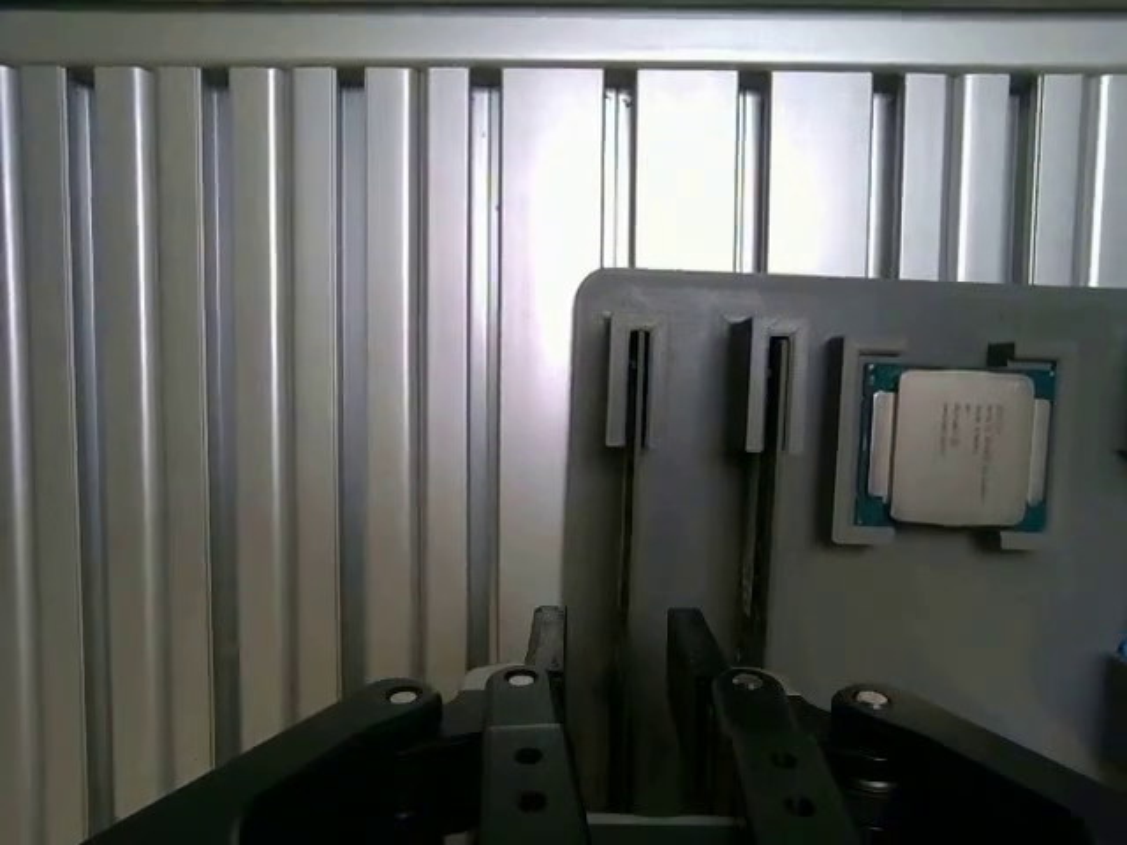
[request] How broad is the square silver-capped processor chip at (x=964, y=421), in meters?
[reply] To grasp the square silver-capped processor chip at (x=964, y=421), the gripper must open about 0.037 meters.
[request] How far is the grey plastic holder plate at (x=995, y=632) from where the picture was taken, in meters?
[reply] From the lens, the grey plastic holder plate at (x=995, y=632) is about 0.203 meters away.
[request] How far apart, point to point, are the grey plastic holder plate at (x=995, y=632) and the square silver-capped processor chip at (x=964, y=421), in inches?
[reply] In the real scene, the grey plastic holder plate at (x=995, y=632) and the square silver-capped processor chip at (x=964, y=421) are separated by 2.6 inches, point to point.
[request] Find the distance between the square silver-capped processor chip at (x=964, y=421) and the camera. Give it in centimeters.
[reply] The range from the camera to the square silver-capped processor chip at (x=964, y=421) is 18.6 centimeters.
